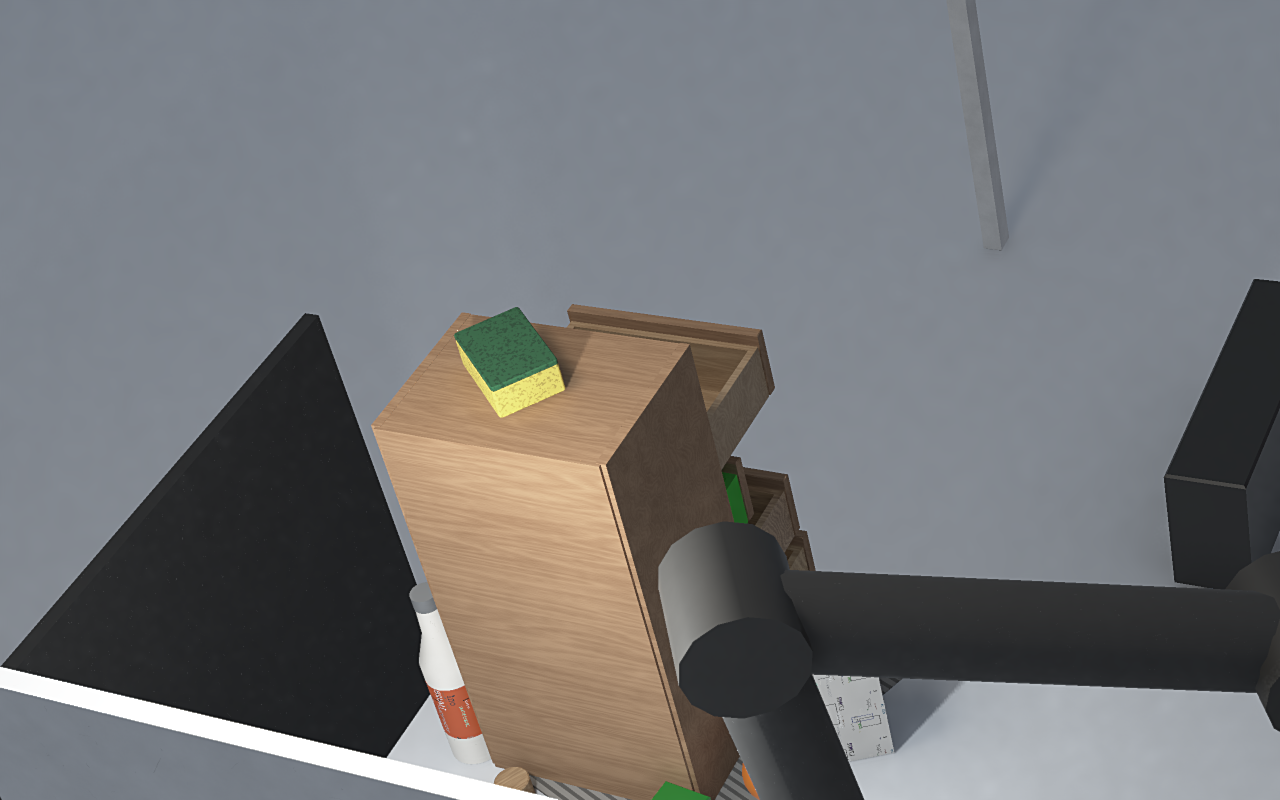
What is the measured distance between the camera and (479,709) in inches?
101.75

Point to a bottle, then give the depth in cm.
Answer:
[446, 682], 257.6 cm

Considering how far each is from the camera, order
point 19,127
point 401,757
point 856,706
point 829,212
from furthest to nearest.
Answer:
point 19,127, point 829,212, point 401,757, point 856,706

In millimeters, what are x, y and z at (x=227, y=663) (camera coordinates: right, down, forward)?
(-477, 305, 2821)

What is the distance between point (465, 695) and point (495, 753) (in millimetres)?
81

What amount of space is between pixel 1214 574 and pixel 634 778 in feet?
5.349

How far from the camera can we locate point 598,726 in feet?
8.216

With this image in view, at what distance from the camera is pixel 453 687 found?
2.581 m

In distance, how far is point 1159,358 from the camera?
437.6 cm

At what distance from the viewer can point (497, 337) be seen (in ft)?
7.733

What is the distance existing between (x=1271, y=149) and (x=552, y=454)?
2.911 metres

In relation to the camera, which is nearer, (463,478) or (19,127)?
(463,478)

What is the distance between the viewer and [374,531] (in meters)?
3.056

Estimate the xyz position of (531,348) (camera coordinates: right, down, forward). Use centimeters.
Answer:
(-10.4, -4.9, 233.1)

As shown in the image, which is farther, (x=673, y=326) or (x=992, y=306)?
(x=992, y=306)

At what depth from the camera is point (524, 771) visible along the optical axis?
2.581 metres

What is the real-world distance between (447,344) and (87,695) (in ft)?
1.932

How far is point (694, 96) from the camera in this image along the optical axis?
5.407 metres
